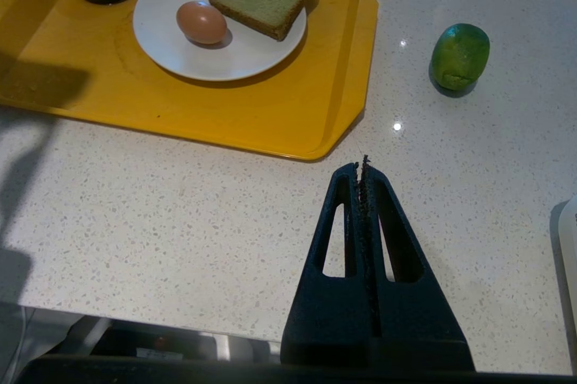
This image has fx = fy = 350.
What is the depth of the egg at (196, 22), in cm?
35.7
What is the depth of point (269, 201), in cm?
30.9
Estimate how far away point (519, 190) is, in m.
0.317
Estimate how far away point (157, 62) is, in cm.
35.2
